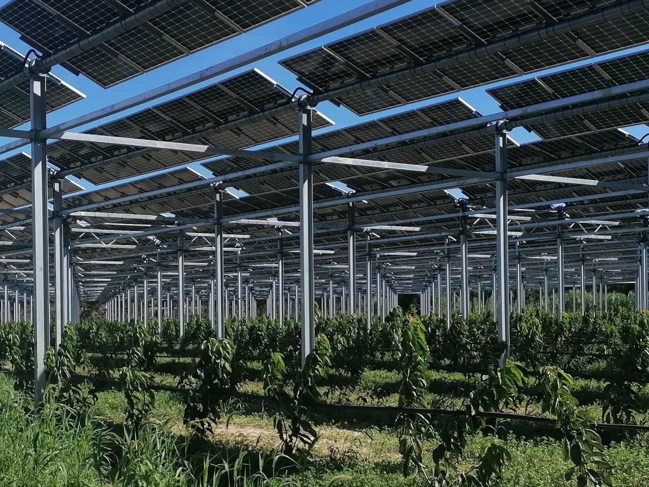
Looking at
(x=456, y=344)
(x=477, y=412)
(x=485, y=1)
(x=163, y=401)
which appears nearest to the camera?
(x=477, y=412)

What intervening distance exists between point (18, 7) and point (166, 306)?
142ft

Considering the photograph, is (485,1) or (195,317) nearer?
(485,1)

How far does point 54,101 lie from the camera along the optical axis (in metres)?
10.2

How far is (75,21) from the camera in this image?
30.5ft

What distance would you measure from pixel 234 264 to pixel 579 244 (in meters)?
11.6

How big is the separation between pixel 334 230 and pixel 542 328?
5.58m

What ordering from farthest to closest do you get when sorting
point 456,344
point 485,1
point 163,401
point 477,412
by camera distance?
point 456,344, point 163,401, point 485,1, point 477,412

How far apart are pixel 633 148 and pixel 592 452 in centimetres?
864

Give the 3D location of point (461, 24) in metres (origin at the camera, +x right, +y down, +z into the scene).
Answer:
(1.41, -2.29, 9.44)

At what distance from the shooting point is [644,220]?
22.5 metres

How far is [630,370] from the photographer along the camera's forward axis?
31.7 ft

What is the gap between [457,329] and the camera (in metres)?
19.6

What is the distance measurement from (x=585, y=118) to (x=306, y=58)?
4.62 meters

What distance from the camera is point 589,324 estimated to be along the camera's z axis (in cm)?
2313

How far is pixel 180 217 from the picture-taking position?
67.7ft

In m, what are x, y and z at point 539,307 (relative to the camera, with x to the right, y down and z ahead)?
(8.49, 2.64, 35.51)

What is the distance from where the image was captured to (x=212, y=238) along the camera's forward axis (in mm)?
25951

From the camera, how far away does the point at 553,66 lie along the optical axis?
33.5 ft

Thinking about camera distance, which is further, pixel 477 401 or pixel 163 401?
pixel 163 401

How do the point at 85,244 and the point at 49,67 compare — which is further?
the point at 85,244

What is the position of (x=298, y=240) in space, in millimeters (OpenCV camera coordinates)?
(-818, -78, 24887)

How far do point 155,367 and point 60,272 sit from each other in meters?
5.33
